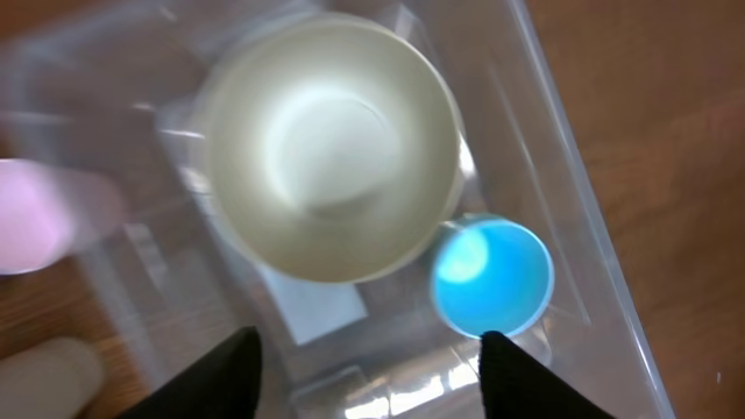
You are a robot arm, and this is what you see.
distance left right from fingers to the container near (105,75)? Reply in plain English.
Relative to the jaws, the side-to-side position of the container near (105,75) is 23.2 cm to the left.
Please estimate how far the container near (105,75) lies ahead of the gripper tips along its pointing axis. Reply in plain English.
The approach-axis offset between the TCP and the container near (105,75) is 27.1 cm.
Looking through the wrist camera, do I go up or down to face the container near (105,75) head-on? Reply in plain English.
Per the wrist feed, pointing the jaws at the container near (105,75) needs a move up.
